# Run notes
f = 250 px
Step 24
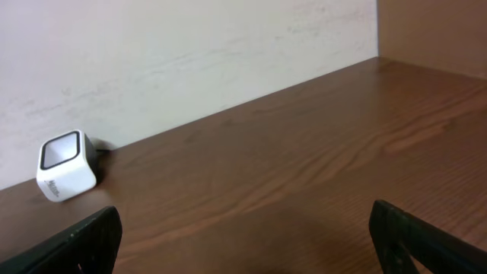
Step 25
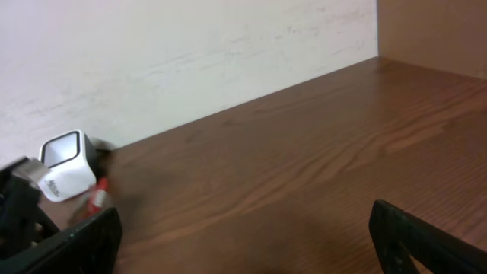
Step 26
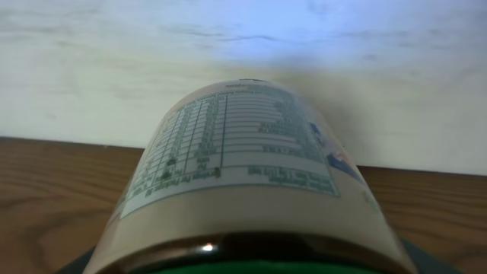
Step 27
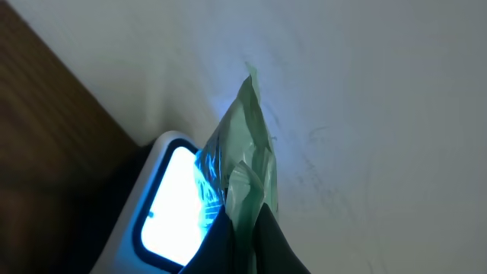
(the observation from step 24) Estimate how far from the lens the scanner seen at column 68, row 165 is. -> 16.8 inches
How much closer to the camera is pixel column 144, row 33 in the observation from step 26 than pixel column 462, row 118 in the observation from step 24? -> 7.6 inches
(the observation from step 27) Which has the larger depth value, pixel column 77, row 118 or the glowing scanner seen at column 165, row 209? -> pixel column 77, row 118
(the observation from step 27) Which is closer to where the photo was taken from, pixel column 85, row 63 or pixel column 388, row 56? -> pixel column 388, row 56
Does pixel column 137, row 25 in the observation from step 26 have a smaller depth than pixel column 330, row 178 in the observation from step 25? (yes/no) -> yes
